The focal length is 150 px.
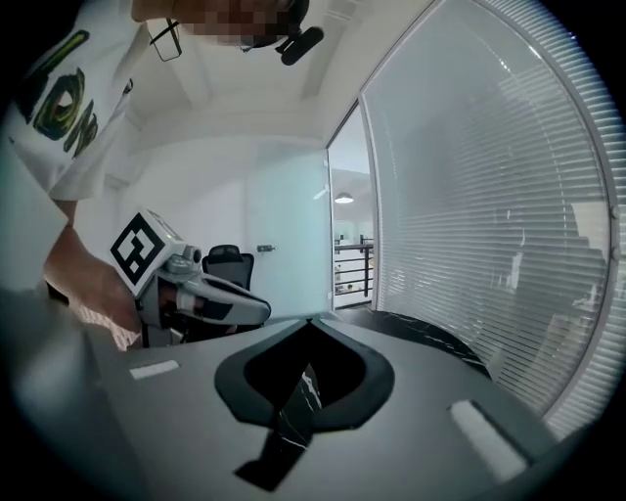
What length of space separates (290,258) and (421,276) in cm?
135.0

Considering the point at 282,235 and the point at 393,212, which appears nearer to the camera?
the point at 393,212

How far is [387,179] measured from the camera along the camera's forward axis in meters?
0.84

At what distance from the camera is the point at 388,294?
866 millimetres

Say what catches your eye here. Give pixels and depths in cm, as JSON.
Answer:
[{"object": "black office chair", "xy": [226, 262], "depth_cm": 128.4}]

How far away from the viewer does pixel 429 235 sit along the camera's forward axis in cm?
59.3

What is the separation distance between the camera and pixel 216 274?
1255mm

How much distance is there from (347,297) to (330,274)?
29.60 inches

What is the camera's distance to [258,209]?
161.6 cm

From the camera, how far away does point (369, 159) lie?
3.160ft

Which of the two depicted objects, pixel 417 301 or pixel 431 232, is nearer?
pixel 431 232

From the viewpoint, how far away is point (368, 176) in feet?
7.38

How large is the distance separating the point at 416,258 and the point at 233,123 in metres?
2.46

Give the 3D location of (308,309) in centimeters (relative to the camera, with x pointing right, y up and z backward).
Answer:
(-6.6, -80.1, -180.9)

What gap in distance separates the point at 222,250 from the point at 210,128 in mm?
1690

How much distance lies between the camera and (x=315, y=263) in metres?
1.80

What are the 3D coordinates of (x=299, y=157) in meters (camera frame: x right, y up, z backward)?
(-0.176, 1.137, -1.695)

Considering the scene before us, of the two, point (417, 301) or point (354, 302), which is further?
point (354, 302)
